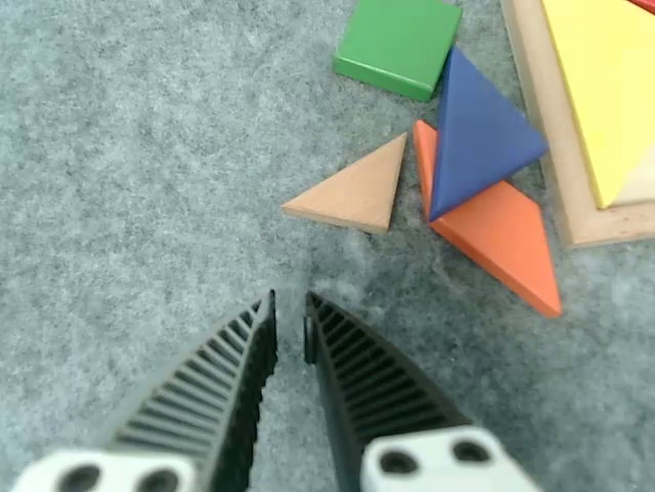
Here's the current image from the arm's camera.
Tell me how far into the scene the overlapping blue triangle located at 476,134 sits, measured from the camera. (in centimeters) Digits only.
14.4

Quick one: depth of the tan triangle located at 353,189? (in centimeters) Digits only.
14.8

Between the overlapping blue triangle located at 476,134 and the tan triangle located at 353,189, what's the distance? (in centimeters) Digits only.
4.1

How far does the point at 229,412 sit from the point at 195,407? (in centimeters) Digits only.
0.7

